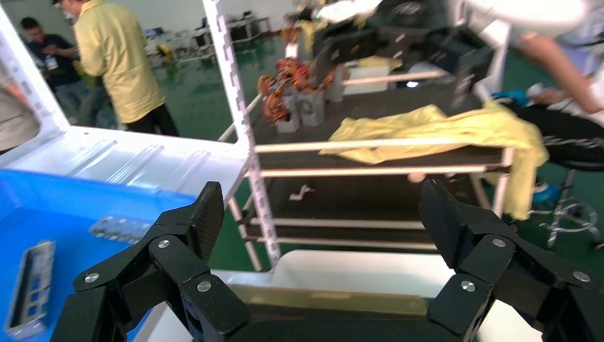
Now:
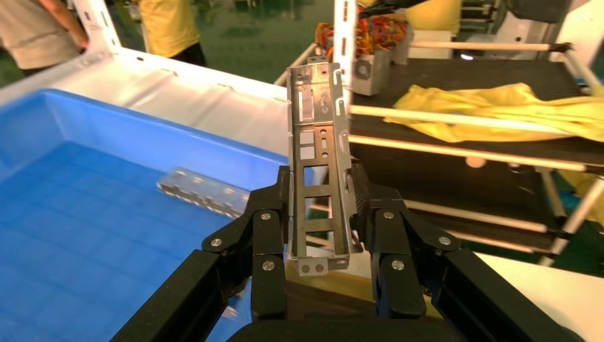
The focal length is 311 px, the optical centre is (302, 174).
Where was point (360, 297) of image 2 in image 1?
[288, 304]
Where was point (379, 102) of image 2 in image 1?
[319, 137]
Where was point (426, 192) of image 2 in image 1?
[375, 210]
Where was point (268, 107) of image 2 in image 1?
[190, 158]
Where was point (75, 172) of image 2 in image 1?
[25, 230]
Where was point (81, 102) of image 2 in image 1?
[27, 176]
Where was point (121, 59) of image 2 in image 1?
[70, 135]
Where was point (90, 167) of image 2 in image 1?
[38, 224]
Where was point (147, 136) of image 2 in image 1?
[80, 194]
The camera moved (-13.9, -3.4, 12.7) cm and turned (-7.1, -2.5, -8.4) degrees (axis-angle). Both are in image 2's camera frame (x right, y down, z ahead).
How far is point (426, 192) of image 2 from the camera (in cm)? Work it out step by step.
In image 1: (375, 210)
Lens distortion: small
Without the rotation = (375, 210) rotated by (7.1, 2.5, 8.4) degrees = (385, 183)
Shift in x = 385 - 426 = -41 px
Pixels from centre = 385 - 302 = 83 px
Depth = (focal length * move right - pixels from centre * move ahead) / shift = (311 * (-13.9) - 83 * 12.7) / (-41) = (-4322.9 - 1054.1) / (-41) = -5377 / (-41) = 131.1 cm
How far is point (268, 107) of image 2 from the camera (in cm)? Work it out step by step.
In image 1: (190, 158)
Lens distortion: small
Without the rotation = (190, 158) rotated by (7.1, 2.5, 8.4) degrees = (210, 104)
Shift in x = 210 - 268 = -58 px
Pixels from centre = 210 - 302 = -92 px
Depth = (focal length * move right - pixels from centre * move ahead) / shift = (311 * (-13.9) - (-92) * 12.7) / (-58) = (-4322.9 - (-1168.4)) / (-58) = -3154.5 / (-58) = 54.4 cm
